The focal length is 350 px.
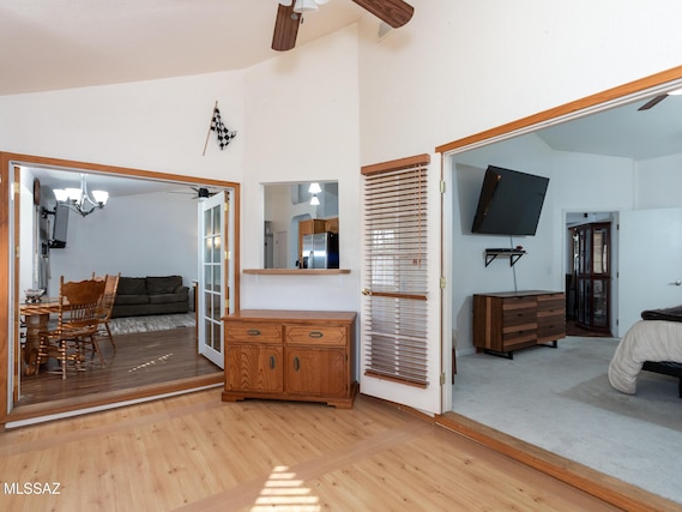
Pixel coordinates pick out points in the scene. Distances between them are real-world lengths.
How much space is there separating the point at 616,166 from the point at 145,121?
21.6ft

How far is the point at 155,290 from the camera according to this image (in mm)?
8390

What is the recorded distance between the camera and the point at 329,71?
3455 millimetres

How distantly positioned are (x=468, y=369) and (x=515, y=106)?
2844 millimetres

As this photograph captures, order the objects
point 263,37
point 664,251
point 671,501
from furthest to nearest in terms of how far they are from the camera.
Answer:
point 664,251
point 263,37
point 671,501

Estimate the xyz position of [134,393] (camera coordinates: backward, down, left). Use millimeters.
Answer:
(-3127, 1224, 1831)

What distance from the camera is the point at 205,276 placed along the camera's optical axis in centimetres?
427

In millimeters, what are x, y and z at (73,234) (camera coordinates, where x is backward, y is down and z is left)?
(-8107, -496, 6160)

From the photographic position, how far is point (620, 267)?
17.8ft

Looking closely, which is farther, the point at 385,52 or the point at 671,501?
the point at 385,52

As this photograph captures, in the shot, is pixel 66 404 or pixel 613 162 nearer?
pixel 66 404

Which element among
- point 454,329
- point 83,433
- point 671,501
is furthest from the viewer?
point 454,329

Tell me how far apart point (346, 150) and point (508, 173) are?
95.1 inches

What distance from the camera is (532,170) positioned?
17.8 ft

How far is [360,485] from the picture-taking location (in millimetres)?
1967

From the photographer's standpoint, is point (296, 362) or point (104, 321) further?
point (104, 321)

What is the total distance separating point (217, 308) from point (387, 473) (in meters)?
2.59

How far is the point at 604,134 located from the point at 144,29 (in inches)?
220

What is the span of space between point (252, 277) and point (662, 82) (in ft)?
10.6

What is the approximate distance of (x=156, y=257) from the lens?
357 inches

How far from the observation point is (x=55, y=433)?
8.43ft

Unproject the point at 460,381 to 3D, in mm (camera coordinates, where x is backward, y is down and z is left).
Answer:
(-3542, 1259, -1197)

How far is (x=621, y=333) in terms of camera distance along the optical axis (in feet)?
18.0
